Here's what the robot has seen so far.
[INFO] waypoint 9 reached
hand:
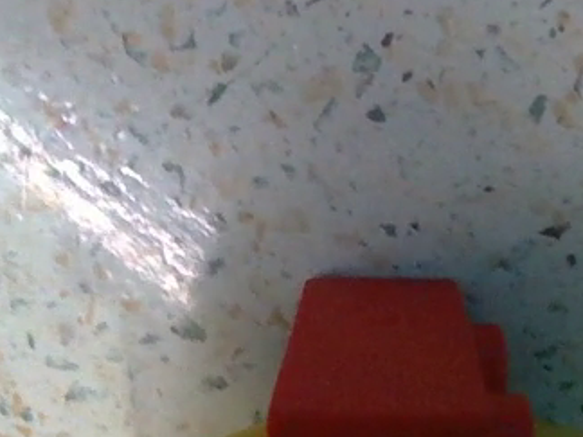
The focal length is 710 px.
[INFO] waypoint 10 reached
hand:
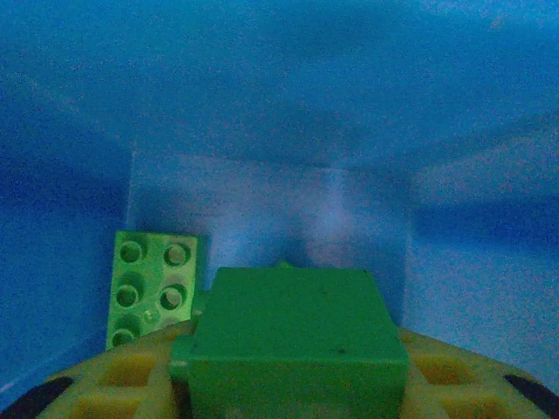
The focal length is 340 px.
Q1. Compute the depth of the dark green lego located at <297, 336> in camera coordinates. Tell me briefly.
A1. 2.3 in or so.

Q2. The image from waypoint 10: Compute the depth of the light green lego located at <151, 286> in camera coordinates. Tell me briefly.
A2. It's roughly 5.0 in from the lens.

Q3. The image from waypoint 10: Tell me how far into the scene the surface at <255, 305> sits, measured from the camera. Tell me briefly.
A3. 2.6 in from the camera.

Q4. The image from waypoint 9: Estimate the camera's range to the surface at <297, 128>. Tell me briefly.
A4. About 3.3 in.

